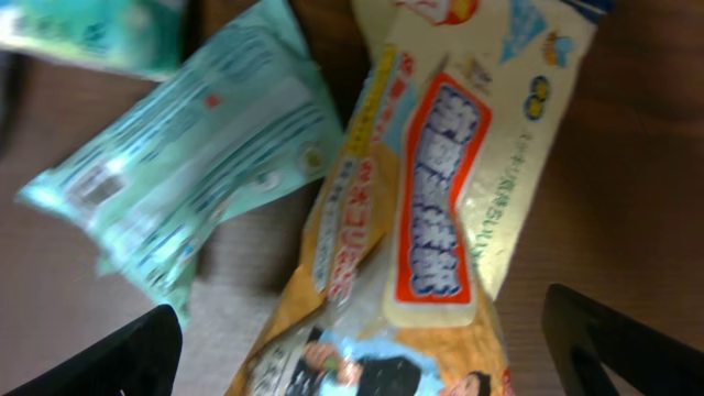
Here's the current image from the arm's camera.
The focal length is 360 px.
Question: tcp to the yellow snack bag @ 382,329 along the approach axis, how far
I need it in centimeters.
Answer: Approximately 1.4 centimeters.

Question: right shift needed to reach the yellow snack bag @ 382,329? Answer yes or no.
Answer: yes

